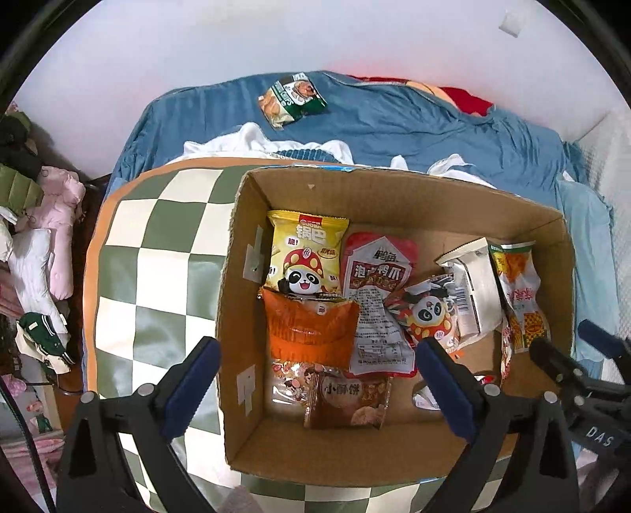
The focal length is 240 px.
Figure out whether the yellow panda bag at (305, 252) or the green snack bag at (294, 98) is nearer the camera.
Should be the yellow panda bag.
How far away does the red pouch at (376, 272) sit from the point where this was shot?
Roughly 247 millimetres.
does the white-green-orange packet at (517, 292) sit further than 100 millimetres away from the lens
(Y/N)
Y
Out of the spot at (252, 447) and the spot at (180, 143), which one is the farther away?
The spot at (180, 143) is farther.
